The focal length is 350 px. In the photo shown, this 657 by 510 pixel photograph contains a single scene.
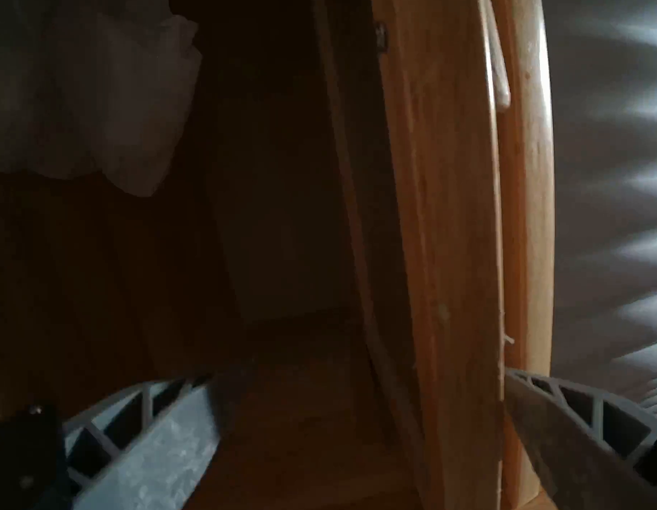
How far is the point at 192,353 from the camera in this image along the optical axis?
0.278 metres

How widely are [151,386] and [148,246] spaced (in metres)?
0.182

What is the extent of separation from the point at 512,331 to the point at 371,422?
0.440 ft

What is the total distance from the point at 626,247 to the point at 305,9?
1206mm

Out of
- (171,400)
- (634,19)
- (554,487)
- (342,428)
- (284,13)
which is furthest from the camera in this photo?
(634,19)

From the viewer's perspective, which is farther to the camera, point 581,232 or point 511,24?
point 581,232

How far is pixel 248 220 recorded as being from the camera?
14.89 inches

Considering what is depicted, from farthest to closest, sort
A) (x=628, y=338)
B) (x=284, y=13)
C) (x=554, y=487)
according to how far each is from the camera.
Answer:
1. (x=628, y=338)
2. (x=284, y=13)
3. (x=554, y=487)

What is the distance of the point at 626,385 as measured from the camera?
1.086 meters

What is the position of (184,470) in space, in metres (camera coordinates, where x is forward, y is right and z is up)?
(0.077, -0.034, -0.050)

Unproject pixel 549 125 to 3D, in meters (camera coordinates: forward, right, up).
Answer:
(0.096, 0.066, 0.040)

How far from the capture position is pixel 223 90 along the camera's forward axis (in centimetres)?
34.5

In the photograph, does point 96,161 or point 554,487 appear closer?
point 554,487

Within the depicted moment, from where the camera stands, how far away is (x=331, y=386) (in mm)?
262

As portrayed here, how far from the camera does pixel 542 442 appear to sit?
7.1 centimetres

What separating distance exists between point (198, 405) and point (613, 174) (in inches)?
49.36

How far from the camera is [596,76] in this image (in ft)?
2.752

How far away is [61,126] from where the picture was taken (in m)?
0.152

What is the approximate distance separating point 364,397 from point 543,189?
189 mm

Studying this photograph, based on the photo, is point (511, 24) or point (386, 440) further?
point (386, 440)

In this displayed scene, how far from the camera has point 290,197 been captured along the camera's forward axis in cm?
37.4

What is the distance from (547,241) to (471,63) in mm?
68

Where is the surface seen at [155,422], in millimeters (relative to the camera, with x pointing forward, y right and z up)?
(71, -37, -35)
